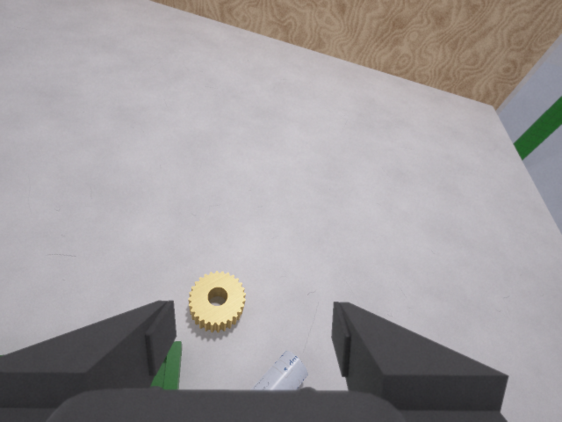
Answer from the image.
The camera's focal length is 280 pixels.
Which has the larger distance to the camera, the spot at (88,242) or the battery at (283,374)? Looks like the spot at (88,242).
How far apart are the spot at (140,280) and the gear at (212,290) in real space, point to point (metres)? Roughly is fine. Looks like 0.06 metres.
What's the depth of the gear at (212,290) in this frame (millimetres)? About 212 millimetres.
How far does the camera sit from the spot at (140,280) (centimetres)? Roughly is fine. 22 centimetres, roughly.
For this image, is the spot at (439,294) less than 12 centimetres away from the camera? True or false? False
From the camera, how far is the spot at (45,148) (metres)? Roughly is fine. Its depth is about 0.28 metres.
